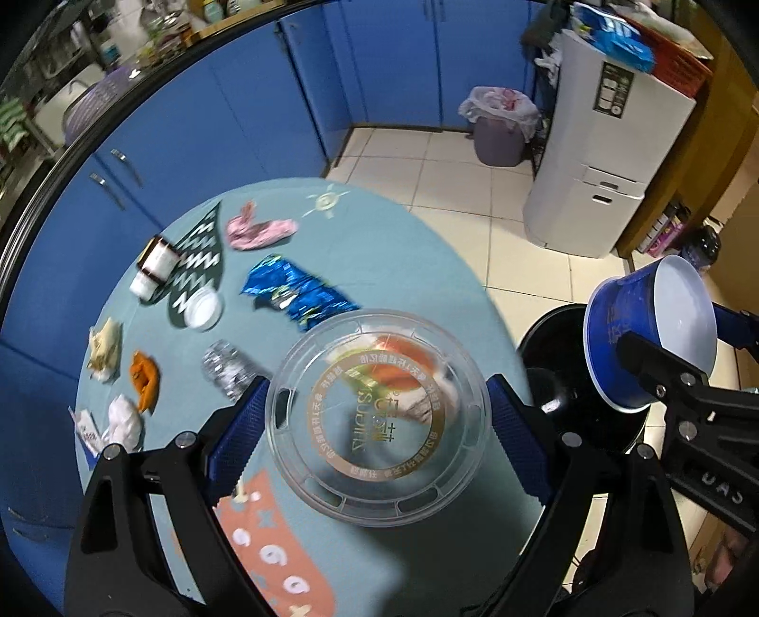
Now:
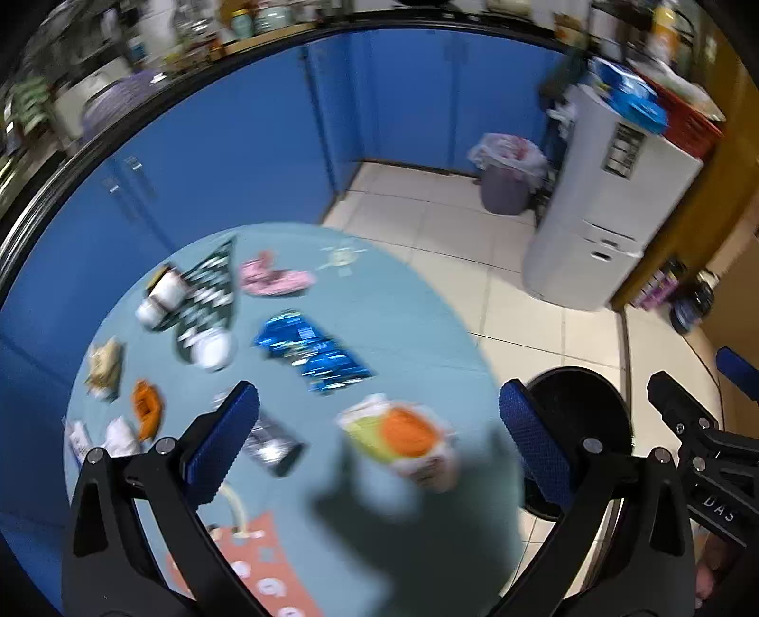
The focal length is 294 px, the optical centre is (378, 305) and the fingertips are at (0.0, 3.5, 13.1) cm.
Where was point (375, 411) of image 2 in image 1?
[365, 341]
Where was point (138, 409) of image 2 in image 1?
[136, 381]
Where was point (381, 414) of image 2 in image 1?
[372, 343]
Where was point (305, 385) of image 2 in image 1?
[294, 328]
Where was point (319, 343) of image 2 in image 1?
[304, 282]
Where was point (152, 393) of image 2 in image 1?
[148, 363]
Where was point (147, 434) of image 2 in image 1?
[146, 406]
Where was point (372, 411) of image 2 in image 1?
[362, 341]
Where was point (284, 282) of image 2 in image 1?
[268, 232]
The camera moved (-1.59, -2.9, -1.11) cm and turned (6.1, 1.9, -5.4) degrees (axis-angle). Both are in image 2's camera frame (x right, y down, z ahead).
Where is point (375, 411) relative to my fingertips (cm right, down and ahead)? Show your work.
Match in image 1: (365, 341)
Lens distortion: too large to triangulate
Depth by eye ≈ 17.9 cm
Right of the camera ≈ -0.2 cm
Down from the camera ≈ 6.8 cm
From the fingertips = (right, down, depth) - fingertips = (-0.2, 6.8, 17.9) - (0.0, 3.5, 13.1) = (-0.2, 3.3, 4.8) cm
Between the fingers? no
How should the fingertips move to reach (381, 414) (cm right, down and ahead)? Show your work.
Match in image 1: (372, 343)
Lens distortion: too large to triangulate
Depth by eye ≈ 17.8 cm
Right of the camera ≈ 0.2 cm
Down from the camera ≈ 6.9 cm
From the fingertips = (right, down, depth) - fingertips = (0.2, 6.9, 17.8) - (0.0, 3.5, 13.1) = (0.2, 3.4, 4.7) cm
Between the fingers? no
